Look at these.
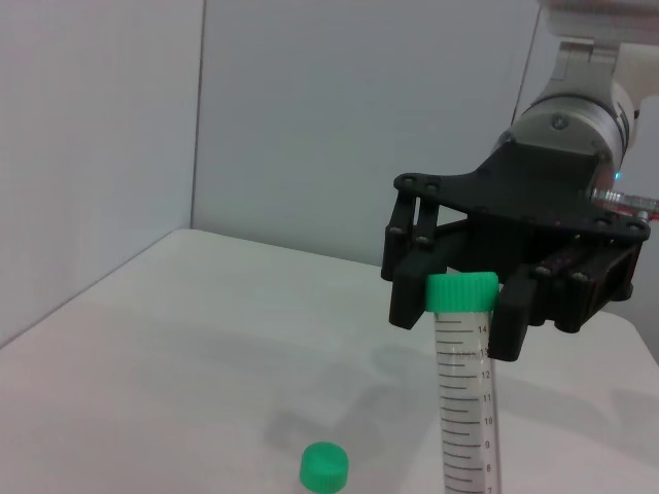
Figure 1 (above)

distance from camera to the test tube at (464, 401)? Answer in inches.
In camera coordinates, the test tube at (464, 401) has a depth of 9.6 in.
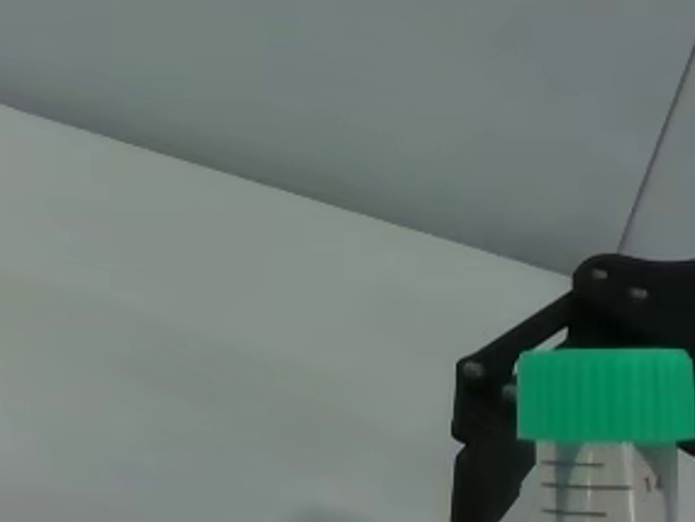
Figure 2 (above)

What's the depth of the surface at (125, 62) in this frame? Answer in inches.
The z-distance from the camera to the surface at (125, 62) is 33.3 in.
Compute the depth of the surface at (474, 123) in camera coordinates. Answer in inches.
In camera coordinates, the surface at (474, 123) has a depth of 32.5 in.
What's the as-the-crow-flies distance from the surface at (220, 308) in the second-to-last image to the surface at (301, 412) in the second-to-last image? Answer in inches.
In the real scene, the surface at (220, 308) in the second-to-last image and the surface at (301, 412) in the second-to-last image are separated by 7.2 in, point to point.
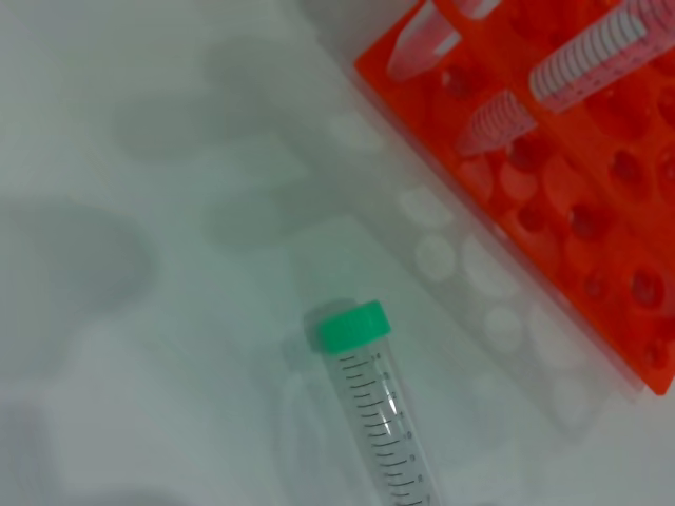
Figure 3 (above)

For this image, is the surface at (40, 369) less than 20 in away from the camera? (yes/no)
Yes
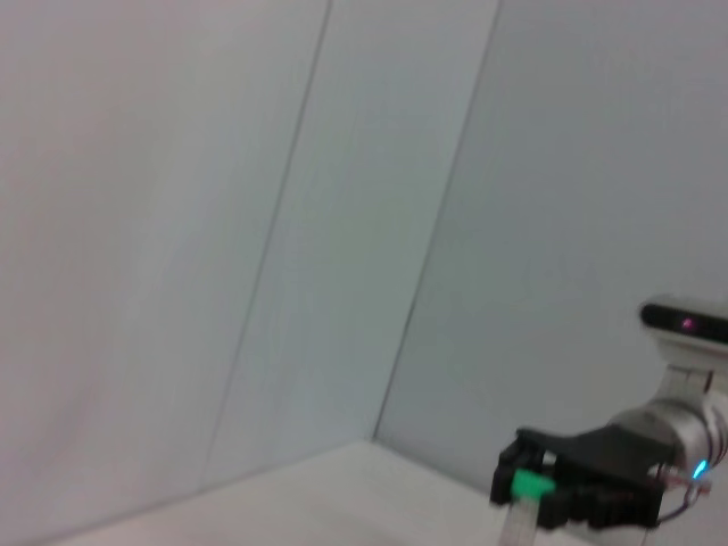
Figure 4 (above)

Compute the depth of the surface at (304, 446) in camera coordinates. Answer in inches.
The surface at (304, 446) is at a depth of 35.0 in.
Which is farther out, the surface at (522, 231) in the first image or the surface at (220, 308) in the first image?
In terms of distance to the camera, between the surface at (522, 231) in the first image and the surface at (220, 308) in the first image the larger belongs to the surface at (220, 308) in the first image.
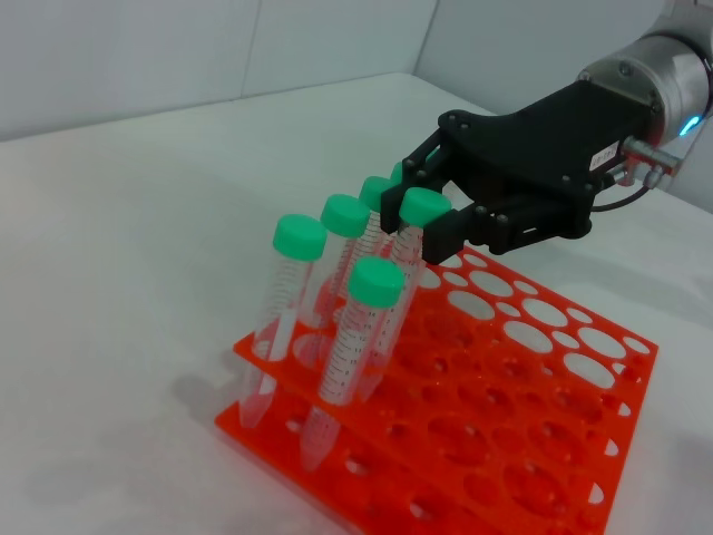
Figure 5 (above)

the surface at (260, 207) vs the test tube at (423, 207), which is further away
Of the surface at (260, 207) and the test tube at (423, 207), the one farther from the camera is the surface at (260, 207).
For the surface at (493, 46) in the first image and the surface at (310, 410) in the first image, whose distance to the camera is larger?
When the surface at (493, 46) in the first image and the surface at (310, 410) in the first image are compared by camera distance, the farther is the surface at (493, 46) in the first image.
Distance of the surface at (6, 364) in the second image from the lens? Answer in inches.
Looking through the camera, the surface at (6, 364) in the second image is about 22.6 in away.
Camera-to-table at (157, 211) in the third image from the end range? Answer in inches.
The camera depth at the table at (157, 211) in the third image from the end is 7.5 in.
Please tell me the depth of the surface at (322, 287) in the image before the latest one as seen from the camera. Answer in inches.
The camera is separated from the surface at (322, 287) in the image before the latest one by 32.0 in.
